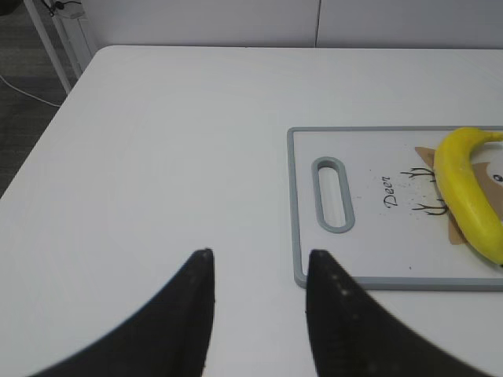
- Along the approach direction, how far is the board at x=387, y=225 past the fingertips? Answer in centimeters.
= 26.1
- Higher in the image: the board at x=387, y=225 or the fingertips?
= the board at x=387, y=225
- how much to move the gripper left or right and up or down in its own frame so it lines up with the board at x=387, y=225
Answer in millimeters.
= right by 136; down by 117
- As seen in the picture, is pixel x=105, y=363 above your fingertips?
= no
